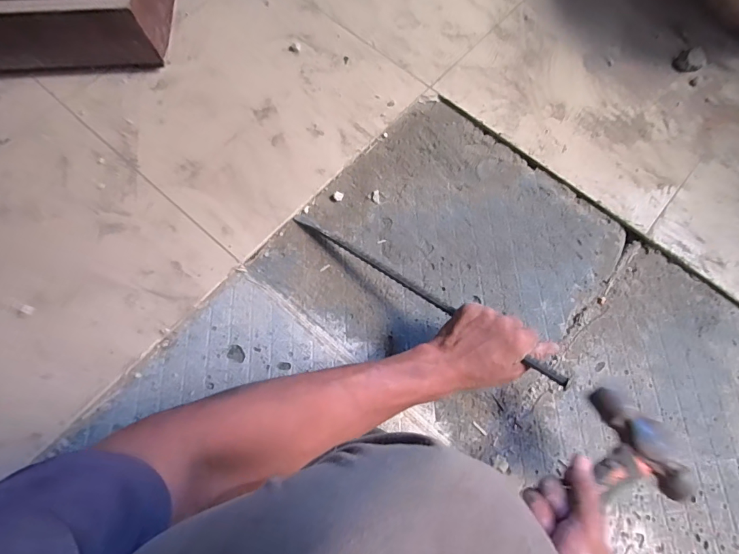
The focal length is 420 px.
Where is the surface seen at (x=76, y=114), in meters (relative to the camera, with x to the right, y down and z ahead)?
(-0.423, -0.238, 0.669)

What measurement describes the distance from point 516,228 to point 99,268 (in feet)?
1.84

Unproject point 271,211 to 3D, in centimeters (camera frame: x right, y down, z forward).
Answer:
(-13.4, -9.3, 61.1)

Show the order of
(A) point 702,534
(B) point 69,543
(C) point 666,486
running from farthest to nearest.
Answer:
(A) point 702,534 → (C) point 666,486 → (B) point 69,543

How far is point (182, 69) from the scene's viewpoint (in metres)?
0.70

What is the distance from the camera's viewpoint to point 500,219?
582 millimetres

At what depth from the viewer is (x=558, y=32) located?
0.67 m

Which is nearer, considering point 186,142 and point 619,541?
point 619,541

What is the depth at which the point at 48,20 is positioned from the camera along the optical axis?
61.1cm

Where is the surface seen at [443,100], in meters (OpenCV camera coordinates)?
(0.120, -0.279, 0.650)

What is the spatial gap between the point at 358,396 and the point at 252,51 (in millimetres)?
600

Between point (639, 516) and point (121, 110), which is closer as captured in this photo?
point (639, 516)

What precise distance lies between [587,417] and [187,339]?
1.674 ft

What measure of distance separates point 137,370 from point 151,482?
1.224 ft

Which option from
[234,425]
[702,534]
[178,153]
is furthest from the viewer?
[178,153]

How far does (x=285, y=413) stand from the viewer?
1.026ft

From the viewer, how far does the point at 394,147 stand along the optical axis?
63.2 centimetres

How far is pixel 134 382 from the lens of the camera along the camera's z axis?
551 mm

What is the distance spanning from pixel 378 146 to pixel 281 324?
296 mm

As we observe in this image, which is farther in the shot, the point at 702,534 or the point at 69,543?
the point at 702,534

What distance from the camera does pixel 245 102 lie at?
664 millimetres

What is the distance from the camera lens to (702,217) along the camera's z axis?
548mm

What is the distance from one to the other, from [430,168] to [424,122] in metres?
0.08
